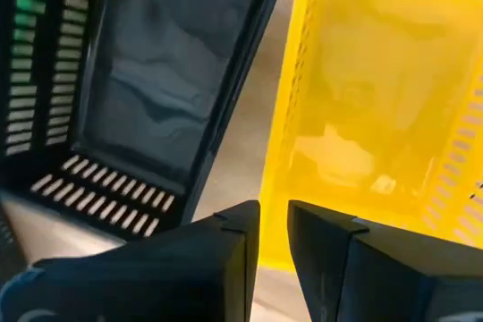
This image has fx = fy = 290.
### As seen in the frame, should the yellow basket @ x=400, y=148 be carried up or down to reach the black basket @ x=115, y=74?
A. down
B. up
B. up

### Suppose the gripper extends 20 cm forward. Do the fingertips end up beyond the point level with the black basket @ x=115, y=74?
A. No
B. Yes
B. Yes

### Suppose the gripper slides to the right. Is it moving toward the black basket @ x=115, y=74?
A. Yes
B. No
B. No

### Does a forward move of 10 cm leave the gripper's fingertips short of the yellow basket @ x=400, y=148?
A. No
B. Yes
A. No

